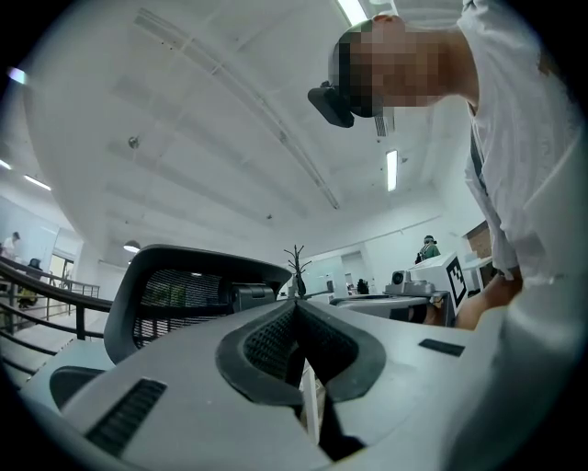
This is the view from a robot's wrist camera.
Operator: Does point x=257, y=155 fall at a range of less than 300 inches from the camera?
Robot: yes
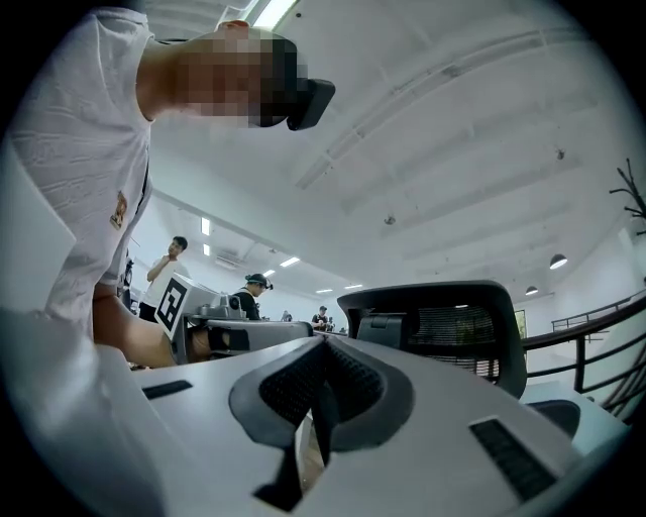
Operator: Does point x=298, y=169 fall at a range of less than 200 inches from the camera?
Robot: yes
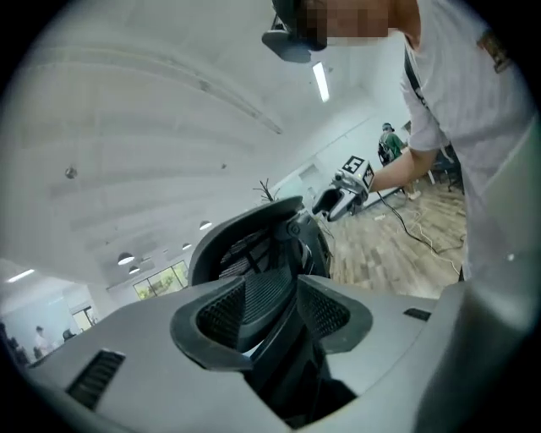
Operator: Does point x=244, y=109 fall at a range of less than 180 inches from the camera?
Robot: yes
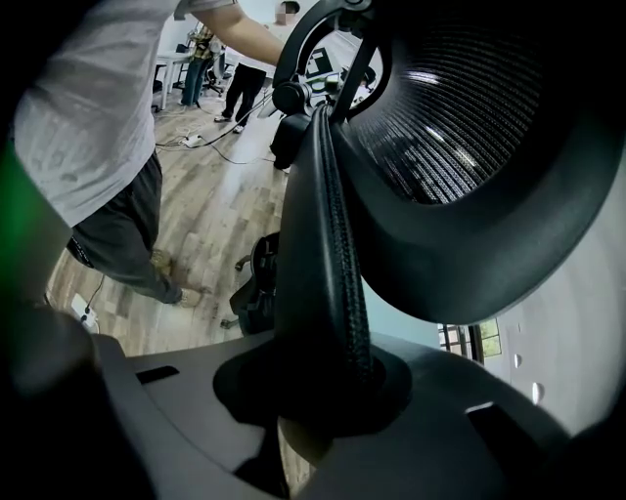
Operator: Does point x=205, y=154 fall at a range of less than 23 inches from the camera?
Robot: no
